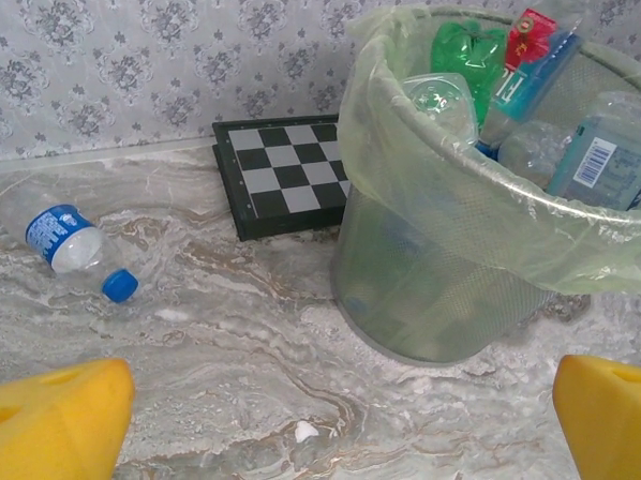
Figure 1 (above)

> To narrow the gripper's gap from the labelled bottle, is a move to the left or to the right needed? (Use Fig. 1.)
left
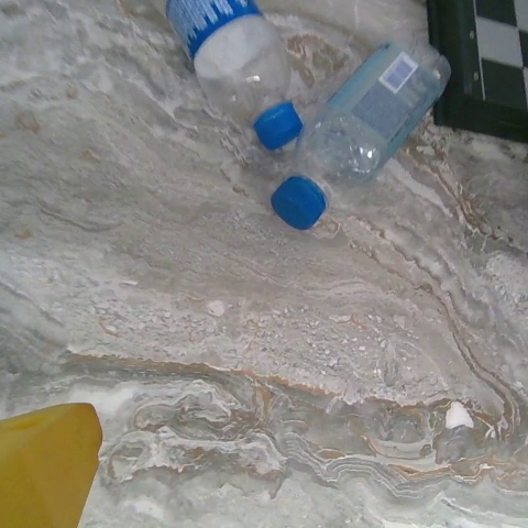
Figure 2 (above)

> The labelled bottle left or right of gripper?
right
